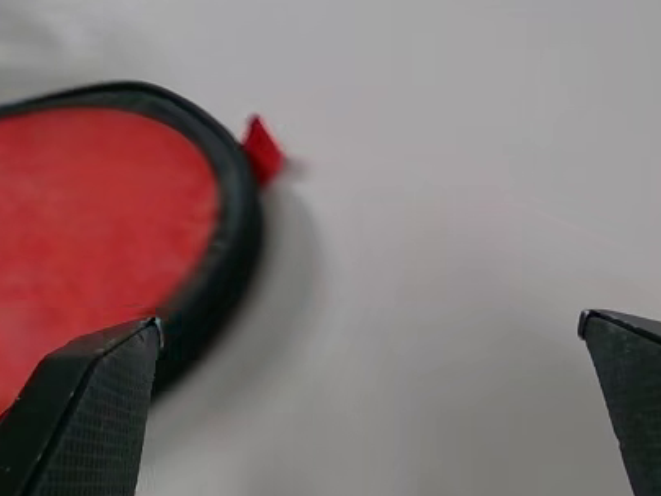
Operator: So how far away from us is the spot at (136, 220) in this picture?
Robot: 8.2 inches
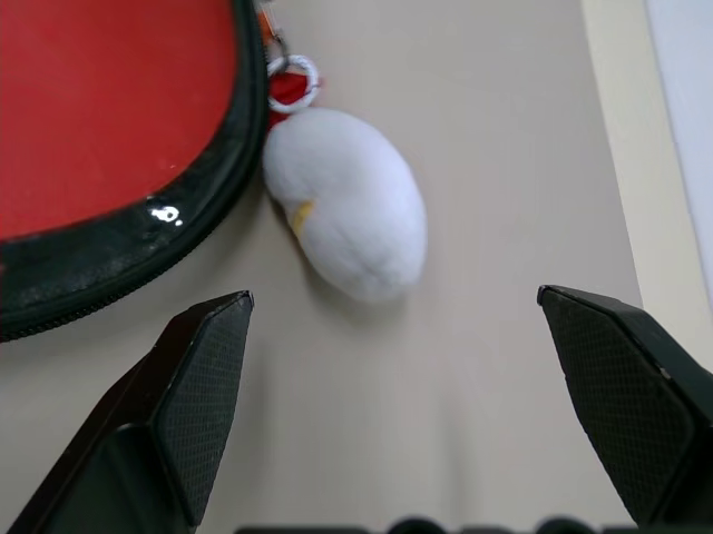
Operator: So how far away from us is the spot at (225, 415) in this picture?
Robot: 3.3 inches
